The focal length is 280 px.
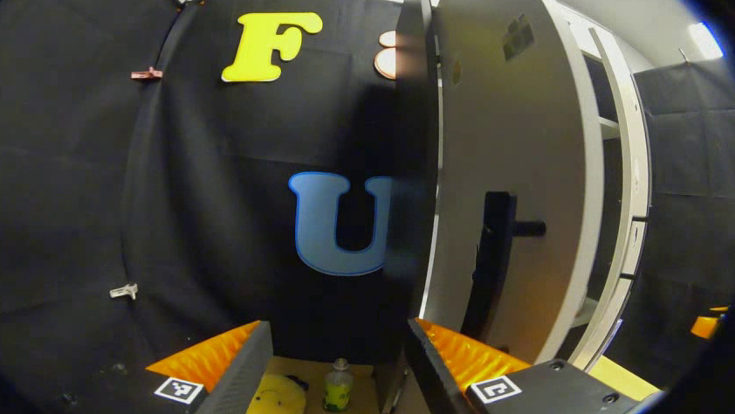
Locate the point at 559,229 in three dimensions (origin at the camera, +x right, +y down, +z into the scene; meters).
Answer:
(0.121, 0.017, 0.145)

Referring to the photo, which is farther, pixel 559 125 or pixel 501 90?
pixel 501 90

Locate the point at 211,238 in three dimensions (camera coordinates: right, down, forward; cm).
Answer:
(-41.9, 10.1, 67.0)

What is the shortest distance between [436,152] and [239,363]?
337mm

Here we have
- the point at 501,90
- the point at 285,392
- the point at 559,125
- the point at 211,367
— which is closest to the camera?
the point at 211,367

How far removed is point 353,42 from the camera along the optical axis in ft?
2.319

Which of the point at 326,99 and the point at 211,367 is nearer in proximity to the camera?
the point at 211,367

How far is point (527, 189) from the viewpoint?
0.608 feet

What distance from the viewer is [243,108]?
2.215 feet

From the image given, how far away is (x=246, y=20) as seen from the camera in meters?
0.654

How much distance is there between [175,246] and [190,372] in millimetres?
738

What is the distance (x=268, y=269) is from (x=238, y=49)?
0.753m

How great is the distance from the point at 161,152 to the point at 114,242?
319mm

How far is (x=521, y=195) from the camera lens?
19.4cm

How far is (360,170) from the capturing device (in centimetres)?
72.1

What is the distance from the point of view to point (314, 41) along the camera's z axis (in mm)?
691

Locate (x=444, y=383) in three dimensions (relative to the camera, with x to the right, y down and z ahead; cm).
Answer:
(3.0, 7.3, 8.0)

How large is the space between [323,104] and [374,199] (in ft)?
1.066

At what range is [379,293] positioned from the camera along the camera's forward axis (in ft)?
2.408

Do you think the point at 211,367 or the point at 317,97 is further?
the point at 317,97

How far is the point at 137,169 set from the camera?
569mm

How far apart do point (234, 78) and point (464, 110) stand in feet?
2.248

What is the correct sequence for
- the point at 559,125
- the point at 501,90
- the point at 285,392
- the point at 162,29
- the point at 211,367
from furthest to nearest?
the point at 162,29, the point at 285,392, the point at 501,90, the point at 559,125, the point at 211,367
